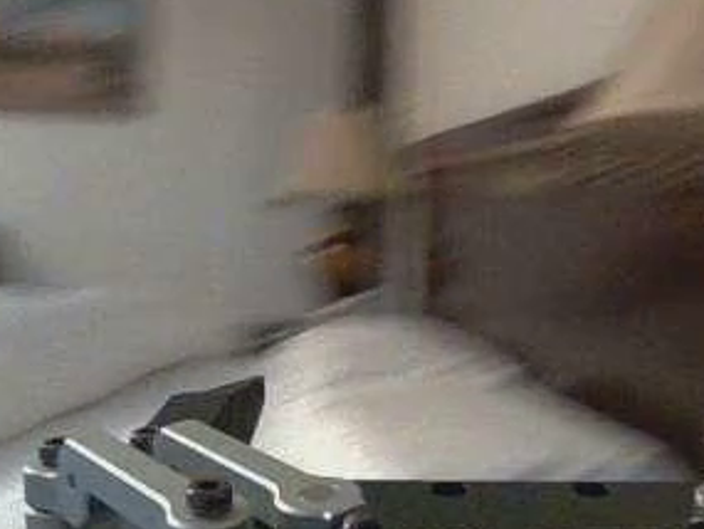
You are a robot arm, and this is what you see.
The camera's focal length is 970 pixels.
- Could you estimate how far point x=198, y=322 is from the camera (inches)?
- about 97.8 inches
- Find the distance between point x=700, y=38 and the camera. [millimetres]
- about 529 millimetres
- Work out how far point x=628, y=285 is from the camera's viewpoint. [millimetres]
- about 1429 millimetres
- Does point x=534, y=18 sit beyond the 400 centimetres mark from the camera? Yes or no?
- no
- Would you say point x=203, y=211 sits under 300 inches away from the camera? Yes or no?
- yes
